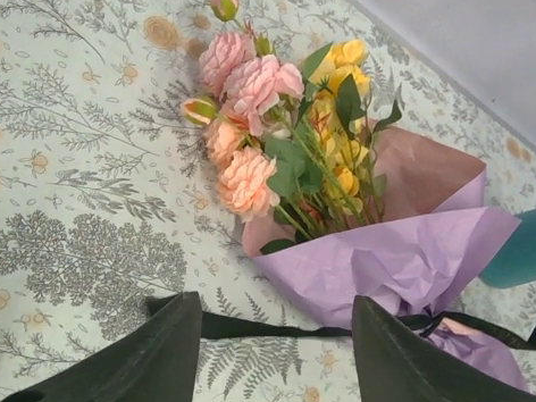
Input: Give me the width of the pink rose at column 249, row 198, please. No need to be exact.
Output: 5 cm.
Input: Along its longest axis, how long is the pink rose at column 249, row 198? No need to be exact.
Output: 7 cm.
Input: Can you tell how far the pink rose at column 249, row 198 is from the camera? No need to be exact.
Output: 45 cm.
